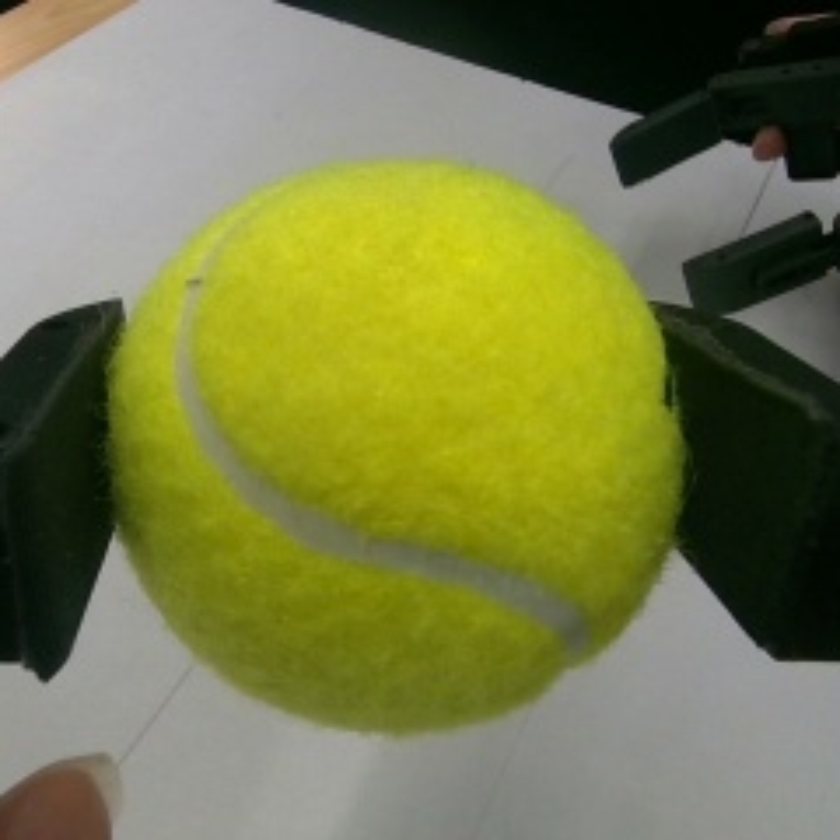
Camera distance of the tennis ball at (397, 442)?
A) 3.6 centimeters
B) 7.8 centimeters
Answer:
B) 7.8 centimeters
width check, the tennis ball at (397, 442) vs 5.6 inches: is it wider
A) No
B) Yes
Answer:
A) No
